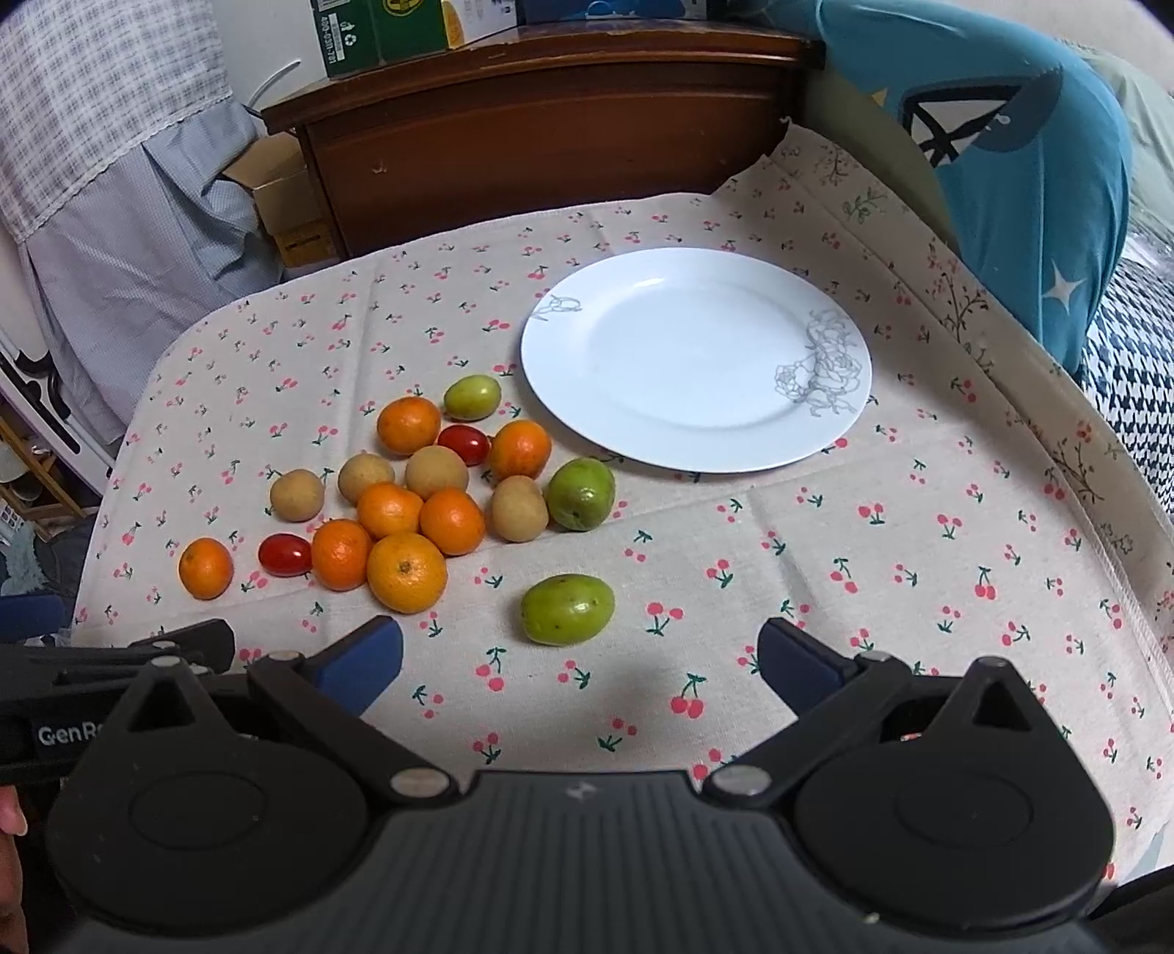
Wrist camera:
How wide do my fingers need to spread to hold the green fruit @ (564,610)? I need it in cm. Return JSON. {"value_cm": 3.5}
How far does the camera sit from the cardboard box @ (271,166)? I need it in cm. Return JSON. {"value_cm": 56.9}
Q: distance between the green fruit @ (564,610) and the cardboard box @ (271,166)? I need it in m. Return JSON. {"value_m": 0.750}
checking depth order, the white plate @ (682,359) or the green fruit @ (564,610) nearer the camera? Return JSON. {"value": "green fruit"}
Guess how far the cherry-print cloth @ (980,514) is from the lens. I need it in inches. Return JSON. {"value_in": 8.9}
